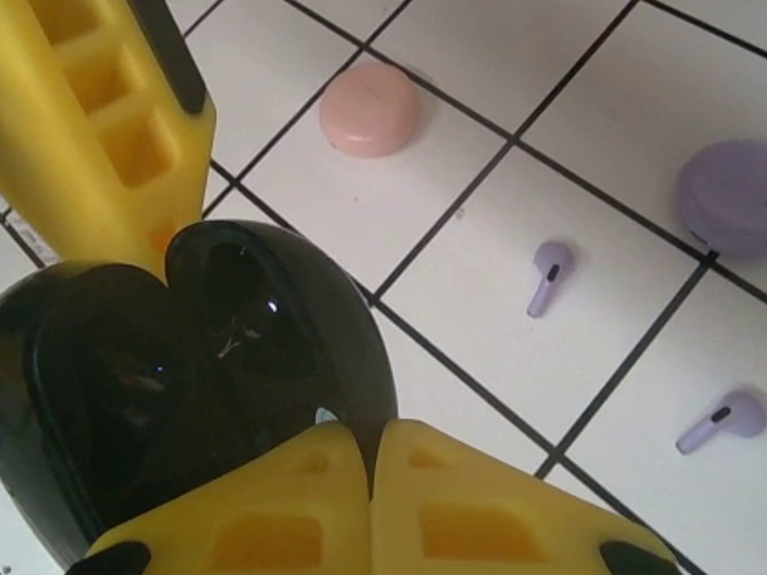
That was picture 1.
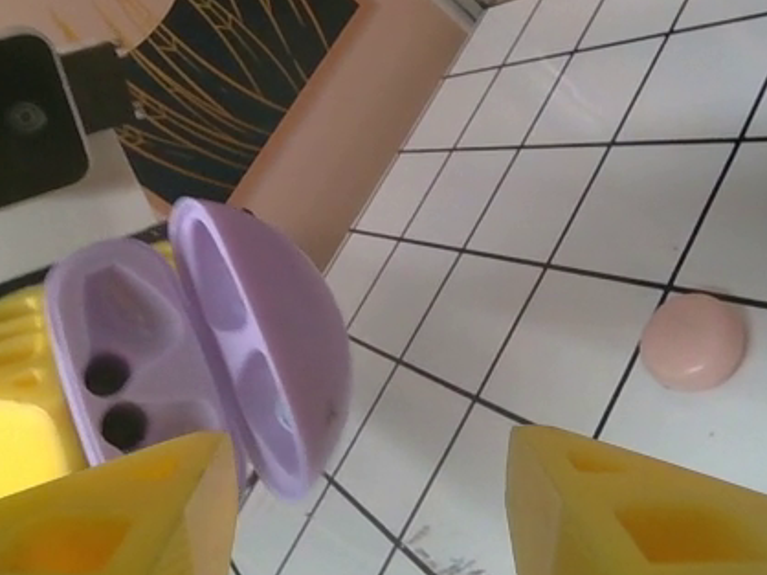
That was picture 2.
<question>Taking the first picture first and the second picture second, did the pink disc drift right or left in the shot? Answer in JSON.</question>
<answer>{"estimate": "right"}</answer>
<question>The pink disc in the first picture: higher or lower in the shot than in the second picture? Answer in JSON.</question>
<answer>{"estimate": "higher"}</answer>
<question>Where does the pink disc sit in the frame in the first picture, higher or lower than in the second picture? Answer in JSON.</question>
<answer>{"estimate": "higher"}</answer>
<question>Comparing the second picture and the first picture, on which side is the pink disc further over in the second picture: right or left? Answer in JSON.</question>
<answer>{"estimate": "right"}</answer>
